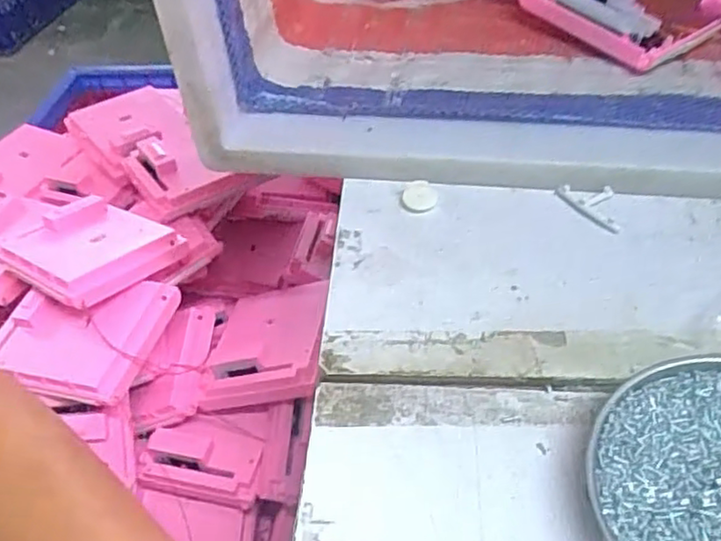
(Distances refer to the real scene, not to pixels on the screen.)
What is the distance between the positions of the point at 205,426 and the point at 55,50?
1.80 m

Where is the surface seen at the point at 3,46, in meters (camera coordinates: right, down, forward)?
(-1.081, -0.679, 2.068)

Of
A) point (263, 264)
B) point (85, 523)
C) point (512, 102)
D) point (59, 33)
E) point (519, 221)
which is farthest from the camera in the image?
point (59, 33)

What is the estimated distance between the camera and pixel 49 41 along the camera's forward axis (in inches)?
82.32

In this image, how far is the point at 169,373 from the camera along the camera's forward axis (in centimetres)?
70.0

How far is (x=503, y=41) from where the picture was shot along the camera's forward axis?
557mm

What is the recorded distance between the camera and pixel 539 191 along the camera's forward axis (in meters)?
0.45

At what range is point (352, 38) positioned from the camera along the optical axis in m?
0.59

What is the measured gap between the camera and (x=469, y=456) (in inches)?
13.22

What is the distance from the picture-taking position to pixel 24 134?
973mm

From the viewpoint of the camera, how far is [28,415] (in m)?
0.28

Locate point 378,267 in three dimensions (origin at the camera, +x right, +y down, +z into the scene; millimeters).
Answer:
(11, -2, 419)

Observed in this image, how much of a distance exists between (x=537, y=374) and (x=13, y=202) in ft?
2.37

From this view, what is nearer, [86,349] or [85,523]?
[85,523]

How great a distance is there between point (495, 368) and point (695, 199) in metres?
0.19

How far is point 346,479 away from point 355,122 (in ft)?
0.86

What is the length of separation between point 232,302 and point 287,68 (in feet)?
1.20

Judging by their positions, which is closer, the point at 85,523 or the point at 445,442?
the point at 85,523

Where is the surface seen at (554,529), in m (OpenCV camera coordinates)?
(0.088, 0.117, 0.309)

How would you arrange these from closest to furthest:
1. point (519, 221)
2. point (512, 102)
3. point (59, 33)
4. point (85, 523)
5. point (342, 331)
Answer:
point (85, 523) → point (342, 331) → point (519, 221) → point (512, 102) → point (59, 33)

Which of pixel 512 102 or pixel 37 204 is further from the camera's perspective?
pixel 37 204

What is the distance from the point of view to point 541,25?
555 mm

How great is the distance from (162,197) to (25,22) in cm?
167.9
